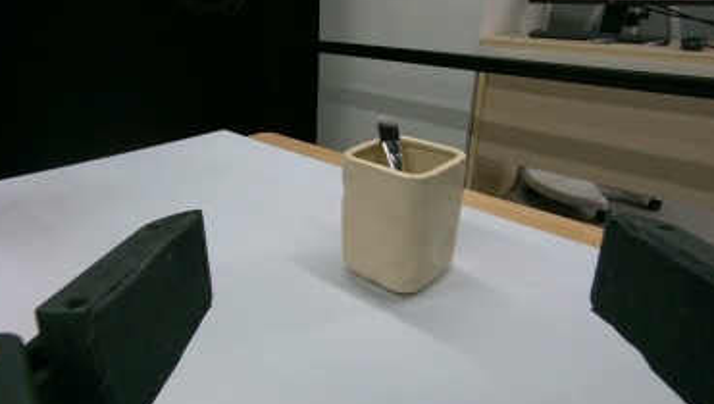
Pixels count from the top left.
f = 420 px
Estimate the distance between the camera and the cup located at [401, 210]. 0.299 meters
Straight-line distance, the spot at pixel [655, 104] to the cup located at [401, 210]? 1.231 meters
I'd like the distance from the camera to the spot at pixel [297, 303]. 0.328 meters
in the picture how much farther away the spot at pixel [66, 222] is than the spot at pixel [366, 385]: 0.181 meters
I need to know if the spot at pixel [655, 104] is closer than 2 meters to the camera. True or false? True
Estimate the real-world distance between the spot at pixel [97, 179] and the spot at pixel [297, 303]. 0.377 meters
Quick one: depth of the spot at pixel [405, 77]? 1.675 meters
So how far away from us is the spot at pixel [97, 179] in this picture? 0.544 meters
